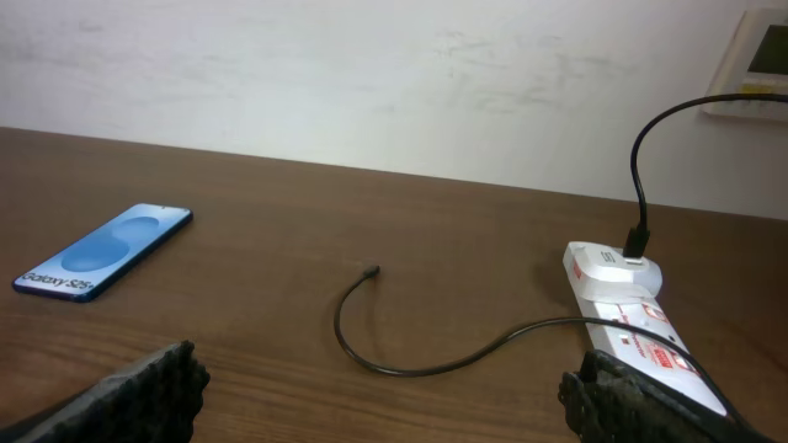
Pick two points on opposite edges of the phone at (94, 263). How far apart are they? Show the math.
True size ≈ 15.7 cm
Opposite edges: (43, 296), (184, 208)
Apparent size = √((184 − 43)² + (296 − 208)²) = 166 px
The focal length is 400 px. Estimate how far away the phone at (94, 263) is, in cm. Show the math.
Depth = focal length × true size ÷ apparent size = 400 × 15.7 ÷ 166 = 37.8 cm
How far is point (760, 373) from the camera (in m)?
0.323
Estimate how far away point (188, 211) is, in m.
0.461
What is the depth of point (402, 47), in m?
0.542
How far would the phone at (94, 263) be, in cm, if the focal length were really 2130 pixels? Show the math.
Depth = focal length × true size ÷ apparent size = 2130 × 15.7 ÷ 166 = 201.5 cm
